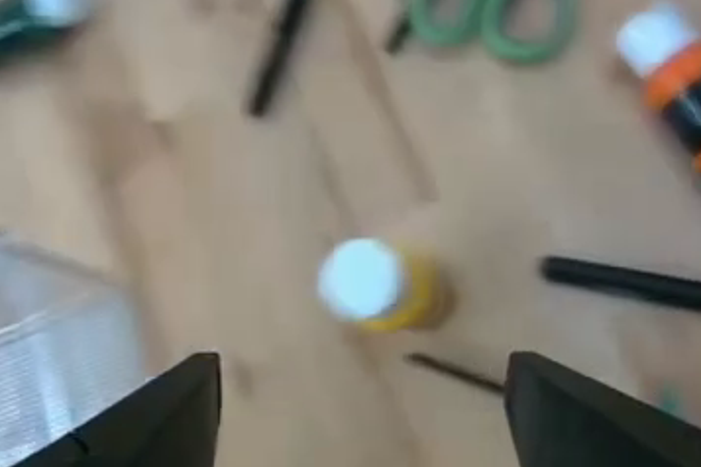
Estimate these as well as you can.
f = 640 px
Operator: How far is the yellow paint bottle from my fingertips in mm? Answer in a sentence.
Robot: The straight-line distance between the gripper tips and the yellow paint bottle is 98 mm.
